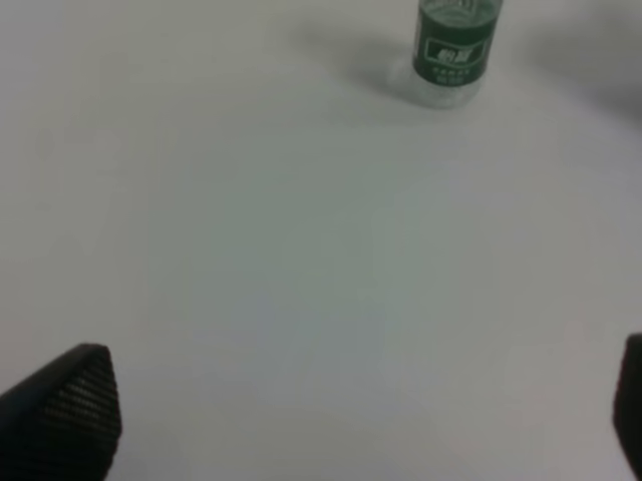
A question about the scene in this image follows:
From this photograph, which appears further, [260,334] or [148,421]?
[260,334]

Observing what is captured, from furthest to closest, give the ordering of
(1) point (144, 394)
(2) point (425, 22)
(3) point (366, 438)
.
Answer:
(2) point (425, 22)
(3) point (366, 438)
(1) point (144, 394)

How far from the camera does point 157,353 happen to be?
11.2 cm

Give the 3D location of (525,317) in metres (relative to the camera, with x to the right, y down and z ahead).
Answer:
(0.117, 0.043, 0.360)

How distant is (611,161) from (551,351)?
168 mm

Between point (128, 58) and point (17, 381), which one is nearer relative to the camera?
point (17, 381)

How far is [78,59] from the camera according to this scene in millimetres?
503

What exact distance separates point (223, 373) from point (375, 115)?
9.21 inches

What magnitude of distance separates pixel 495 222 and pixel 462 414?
137 millimetres

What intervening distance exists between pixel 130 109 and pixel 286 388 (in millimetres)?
261

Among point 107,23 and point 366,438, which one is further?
point 107,23

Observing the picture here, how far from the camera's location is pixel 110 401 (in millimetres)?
94

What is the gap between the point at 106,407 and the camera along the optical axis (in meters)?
0.092

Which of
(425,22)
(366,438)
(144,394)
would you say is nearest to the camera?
(144,394)

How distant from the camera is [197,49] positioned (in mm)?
512

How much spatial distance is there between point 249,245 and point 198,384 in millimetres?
98

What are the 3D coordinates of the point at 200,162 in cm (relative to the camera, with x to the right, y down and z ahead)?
(-9.0, -5.8, 43.5)

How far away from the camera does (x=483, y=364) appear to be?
13.43 inches

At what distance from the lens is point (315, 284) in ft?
1.224

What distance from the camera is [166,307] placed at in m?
0.362

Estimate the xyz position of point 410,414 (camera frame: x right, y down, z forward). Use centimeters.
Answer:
(4.4, 9.0, 32.2)

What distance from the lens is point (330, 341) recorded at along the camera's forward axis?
349 mm
